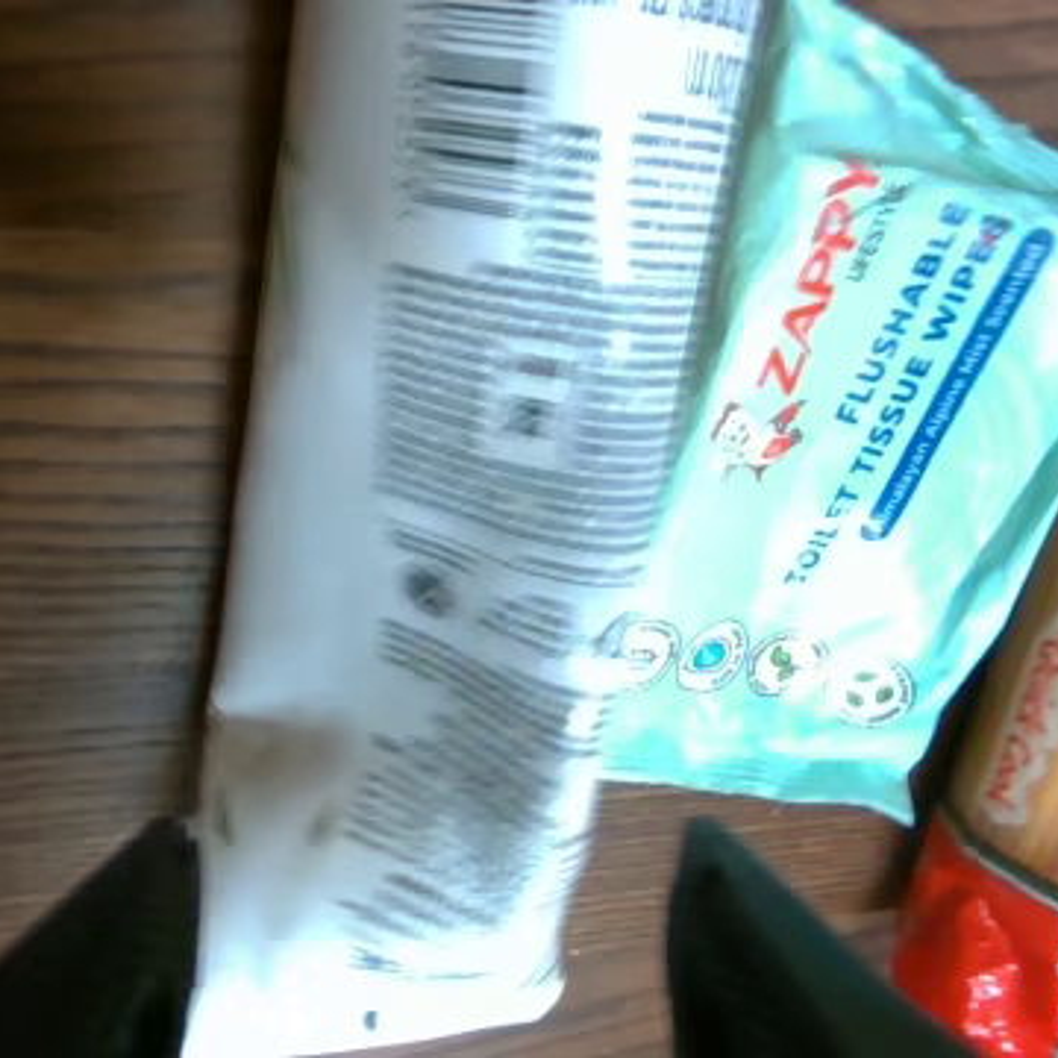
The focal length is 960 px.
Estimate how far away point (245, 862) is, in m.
0.153
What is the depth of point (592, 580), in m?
0.127
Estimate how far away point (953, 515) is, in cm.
14.9
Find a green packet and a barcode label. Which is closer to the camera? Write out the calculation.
Green packet: pixel (974, 268), depth ≈ 12.9 cm
Barcode label: pixel (483, 72), depth ≈ 9.5 cm
Compare the depths: 9.5 < 12.9
Answer: barcode label
